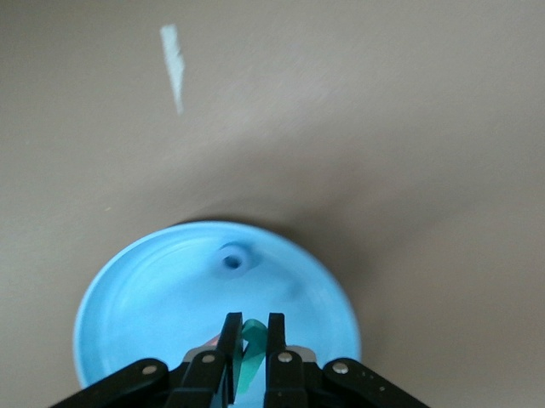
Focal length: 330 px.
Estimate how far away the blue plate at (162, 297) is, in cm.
22.3
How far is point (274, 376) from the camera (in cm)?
10.6
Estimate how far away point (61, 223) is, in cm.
23.6
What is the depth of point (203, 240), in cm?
22.6
